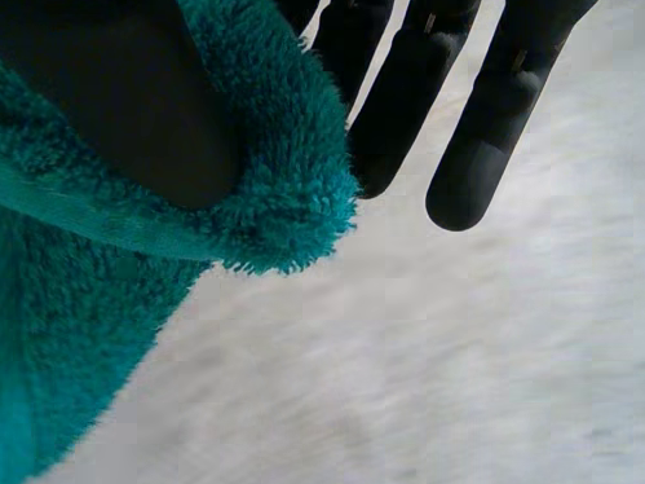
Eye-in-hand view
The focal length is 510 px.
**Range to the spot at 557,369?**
26.4in

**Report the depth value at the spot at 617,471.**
25.7in

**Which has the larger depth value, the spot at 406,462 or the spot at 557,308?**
the spot at 557,308

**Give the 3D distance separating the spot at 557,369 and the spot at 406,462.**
9.4in

